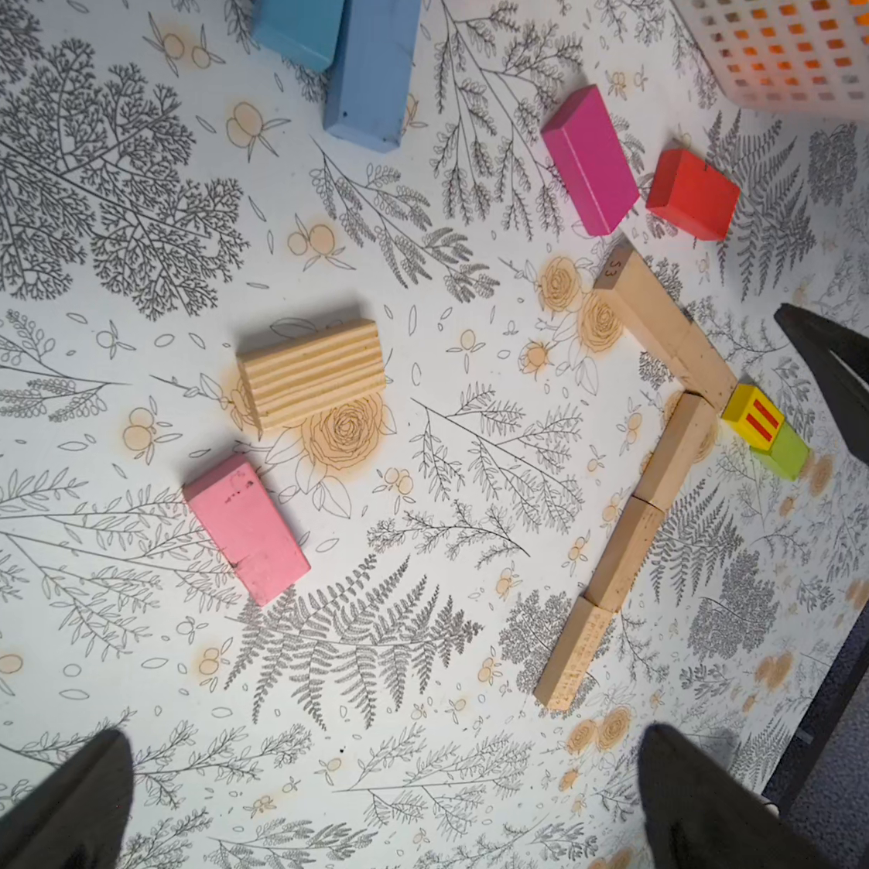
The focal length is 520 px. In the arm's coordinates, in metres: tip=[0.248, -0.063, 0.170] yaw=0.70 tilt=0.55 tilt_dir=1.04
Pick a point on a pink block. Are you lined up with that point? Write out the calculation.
Pink block: at (228, 501)
Going straight down, the gripper lands at: (206, 496)
Error right in the image: about 0.009 m
Error up in the image: about -0.004 m
Image right, in the arm's axes = (cos(yaw), sin(yaw)) = (cos(0.70), sin(0.70)) = (0.765, 0.644)
Image up, in the arm's axes = (-sin(yaw), cos(yaw)) = (-0.644, 0.765)
Move = error right * image right + error up * image up = 0.009 * (0.765, 0.644) + (-0.004) * (-0.644, 0.765) = (0.009, 0.003) m
New position = tip + move = (0.248, -0.063) + (0.009, 0.003) = (0.257, -0.060) m
Distance to move = sqrt(0.009^2 + 0.003^2) = 0.009 m
Lined up (within 0.02 m)? 0.009 < 0.02, so yes
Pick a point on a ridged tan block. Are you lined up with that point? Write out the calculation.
Ridged tan block: at (306, 374)
Going straight down, the gripper lands at: (206, 496)
Error right in the image: about 0.044 m
Error up in the image: about 0.043 m
Image right, in the arm's axes = (cos(yaw), sin(yaw)) = (cos(0.70), sin(0.70)) = (0.765, 0.644)
Image up, in the arm's axes = (-sin(yaw), cos(yaw)) = (-0.644, 0.765)
Move = error right * image right + error up * image up = 0.044 * (0.765, 0.644) + 0.043 * (-0.644, 0.765) = (0.006, 0.061) m
New position = tip + move = (0.248, -0.063) + (0.006, 0.061) = (0.254, -0.002) m
Distance to move = sqrt(0.006^2 + 0.061^2) = 0.061 m
Lined up (within 0.02 m)? 0.061 >= 0.02, so no
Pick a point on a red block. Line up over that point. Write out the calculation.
Red block: at (692, 194)
Going straight down, the gripper lands at: (206, 496)
Error right in the image: about 0.275 m
Error up in the image: about 0.120 m
Image right, in the arm's axes = (cos(yaw), sin(yaw)) = (cos(0.70), sin(0.70)) = (0.765, 0.644)
Image up, in the arm's axes = (-sin(yaw), cos(yaw)) = (-0.644, 0.765)
Move = error right * image right + error up * image up = 0.275 * (0.765, 0.644) + 0.120 * (-0.644, 0.765) = (0.133, 0.269) m
New position = tip + move = (0.248, -0.063) + (0.133, 0.269) = (0.381, 0.206) m
Distance to move = sqrt(0.133^2 + 0.269^2) = 0.300 m
Lined up to begin with (within 0.02 m)? 0.300 >= 0.02, so no
